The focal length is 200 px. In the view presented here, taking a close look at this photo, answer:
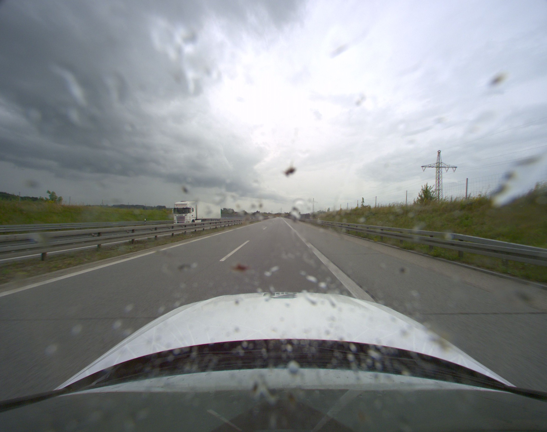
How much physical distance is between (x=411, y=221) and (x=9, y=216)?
33.7 m

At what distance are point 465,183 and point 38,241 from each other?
18854 millimetres

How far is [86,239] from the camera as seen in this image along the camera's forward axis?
25.7ft

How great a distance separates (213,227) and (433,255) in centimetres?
2228

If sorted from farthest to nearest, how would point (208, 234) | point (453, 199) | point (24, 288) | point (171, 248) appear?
point (208, 234) → point (453, 199) → point (171, 248) → point (24, 288)

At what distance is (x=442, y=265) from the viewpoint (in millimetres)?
6310

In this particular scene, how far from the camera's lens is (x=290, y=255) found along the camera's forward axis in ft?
26.2

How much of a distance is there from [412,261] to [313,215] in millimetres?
49490

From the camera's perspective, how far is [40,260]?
6728 mm

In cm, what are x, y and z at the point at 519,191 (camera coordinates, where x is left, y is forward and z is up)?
(-1037, 876, 101)

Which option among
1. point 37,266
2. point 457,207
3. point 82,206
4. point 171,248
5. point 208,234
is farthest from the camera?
point 82,206

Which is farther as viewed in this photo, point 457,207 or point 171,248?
point 457,207

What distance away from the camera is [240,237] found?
604 inches

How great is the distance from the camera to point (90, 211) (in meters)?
27.6

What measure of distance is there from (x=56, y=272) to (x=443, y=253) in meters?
12.3

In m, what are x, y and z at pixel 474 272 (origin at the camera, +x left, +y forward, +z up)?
(-5.31, 5.52, -1.53)

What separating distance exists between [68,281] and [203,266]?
3177mm

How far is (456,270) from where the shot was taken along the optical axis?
221 inches

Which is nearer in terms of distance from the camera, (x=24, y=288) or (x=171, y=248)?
(x=24, y=288)

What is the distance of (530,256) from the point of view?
4771 millimetres

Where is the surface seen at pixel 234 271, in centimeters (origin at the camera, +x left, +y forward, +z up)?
(119, 572, -156)

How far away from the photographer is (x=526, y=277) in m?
4.82

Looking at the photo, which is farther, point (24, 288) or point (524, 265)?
point (524, 265)
